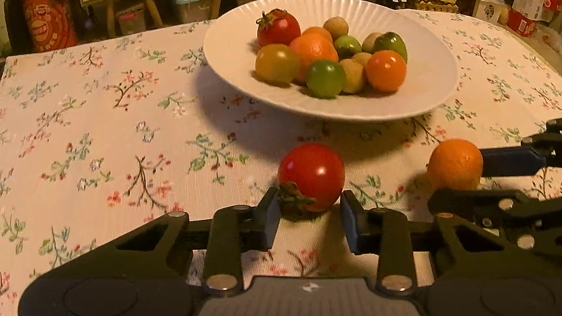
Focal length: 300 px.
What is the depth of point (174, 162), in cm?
17.8
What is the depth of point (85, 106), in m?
0.207
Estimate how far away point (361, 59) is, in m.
0.230
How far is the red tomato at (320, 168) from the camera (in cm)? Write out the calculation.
Physical size ≈ 2.9 cm
Endpoints: (299, 191), (336, 151)
Apparent size = √((336 − 299)² + (191 − 151)²) = 54 px
Depth = focal length × physical size ÷ apparent size = 300 × 2.9 ÷ 54 = 16.1 cm
